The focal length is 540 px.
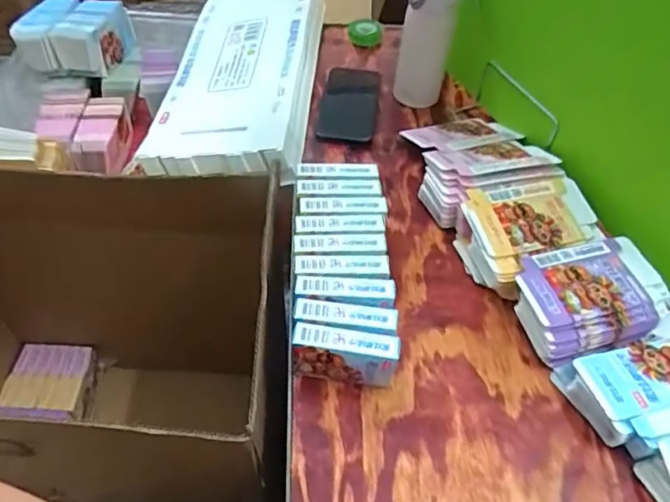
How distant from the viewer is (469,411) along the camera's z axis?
0.51 m

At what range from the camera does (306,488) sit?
458 millimetres

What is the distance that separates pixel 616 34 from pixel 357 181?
1.662 feet

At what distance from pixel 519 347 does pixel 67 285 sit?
0.73 meters

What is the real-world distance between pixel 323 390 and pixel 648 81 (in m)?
0.69

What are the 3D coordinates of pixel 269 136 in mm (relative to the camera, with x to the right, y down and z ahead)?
(-82, -142, 670)

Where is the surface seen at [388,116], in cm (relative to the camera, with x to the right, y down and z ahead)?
(7.6, -19.1, 76.8)

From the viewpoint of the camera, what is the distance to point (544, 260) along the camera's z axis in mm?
561

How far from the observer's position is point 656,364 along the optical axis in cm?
51.2

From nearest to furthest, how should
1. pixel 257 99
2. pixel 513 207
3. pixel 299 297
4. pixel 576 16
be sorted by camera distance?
pixel 299 297, pixel 513 207, pixel 257 99, pixel 576 16

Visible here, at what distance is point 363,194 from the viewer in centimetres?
58.2

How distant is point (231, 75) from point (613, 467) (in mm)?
657

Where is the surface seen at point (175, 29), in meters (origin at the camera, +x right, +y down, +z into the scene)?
(-0.291, -0.405, 0.982)

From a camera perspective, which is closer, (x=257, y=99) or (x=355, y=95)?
(x=257, y=99)

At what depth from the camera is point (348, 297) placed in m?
0.50

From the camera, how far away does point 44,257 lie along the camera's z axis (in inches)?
32.98

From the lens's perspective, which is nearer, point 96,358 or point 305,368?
point 305,368

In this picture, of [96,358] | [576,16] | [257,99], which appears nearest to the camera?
[257,99]

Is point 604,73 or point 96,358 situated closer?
point 604,73

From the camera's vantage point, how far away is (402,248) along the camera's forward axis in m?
0.62

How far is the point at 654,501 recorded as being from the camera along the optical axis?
0.47m

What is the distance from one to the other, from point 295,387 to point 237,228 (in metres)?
0.33

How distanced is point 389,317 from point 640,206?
25.30 inches
